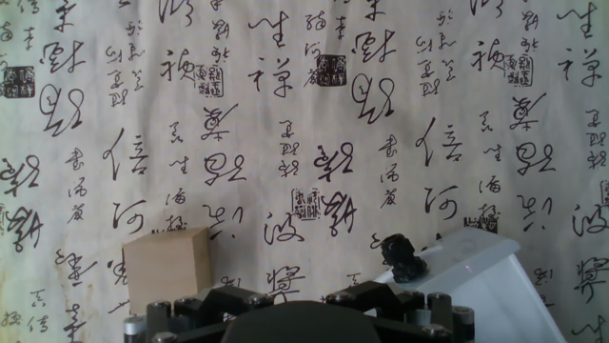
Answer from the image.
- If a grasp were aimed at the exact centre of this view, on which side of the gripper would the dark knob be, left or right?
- right
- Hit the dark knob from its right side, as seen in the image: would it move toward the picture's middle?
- yes
